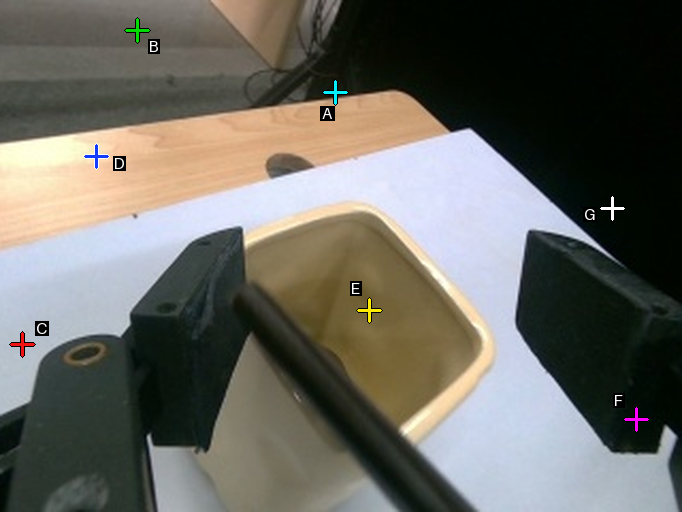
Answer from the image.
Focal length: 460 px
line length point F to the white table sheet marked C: 24.0 centimetres
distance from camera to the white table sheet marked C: 21.3 centimetres
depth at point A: 146.5 centimetres
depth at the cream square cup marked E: 21.1 centimetres
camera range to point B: 169.0 centimetres
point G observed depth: 101.7 centimetres
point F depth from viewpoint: 7.6 centimetres
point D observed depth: 32.8 centimetres
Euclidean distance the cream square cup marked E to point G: 100.4 centimetres
